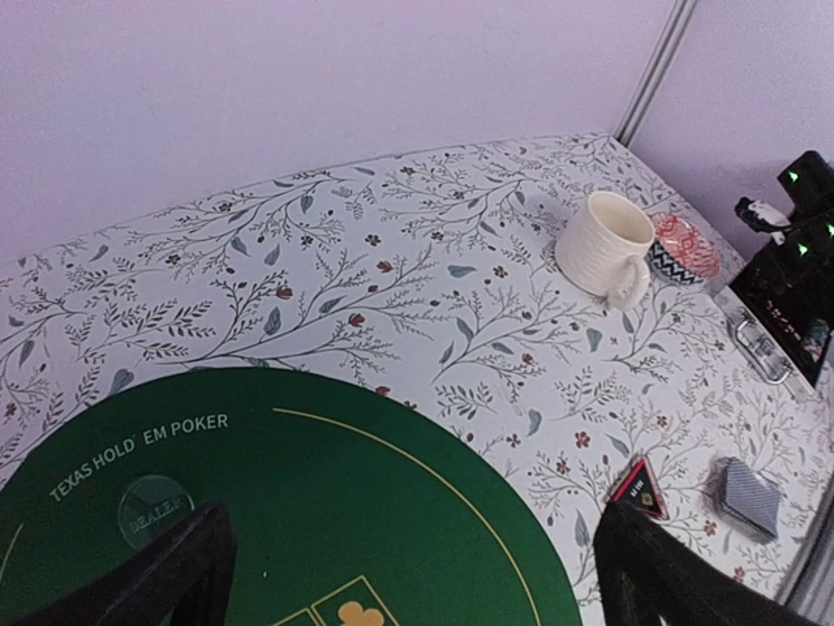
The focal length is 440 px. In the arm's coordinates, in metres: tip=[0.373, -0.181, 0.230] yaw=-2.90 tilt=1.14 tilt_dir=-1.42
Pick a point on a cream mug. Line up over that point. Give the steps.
Cream mug: pixel (603, 244)
Going straight down, the gripper lands at: (352, 584)
Error right in the image ~ 0.231 m
Error up in the image ~ 0.308 m
Image right, in the arm's axes = (cos(yaw), sin(yaw)) = (cos(-2.90), sin(-2.90)) = (-0.971, -0.239)
Image up, in the arm's axes = (-sin(yaw), cos(yaw)) = (0.239, -0.971)
Move = error right * image right + error up * image up = 0.231 * (-0.971, -0.239) + 0.308 * (0.239, -0.971) = (-0.151, -0.354) m
New position = tip + move = (0.373, -0.181) + (-0.151, -0.354) = (0.222, -0.535) m
Distance to move = sqrt((-0.151)**2 + (-0.354)**2) = 0.385 m
Lined up to begin with (within 0.02 m)? 0.385 >= 0.02, so no
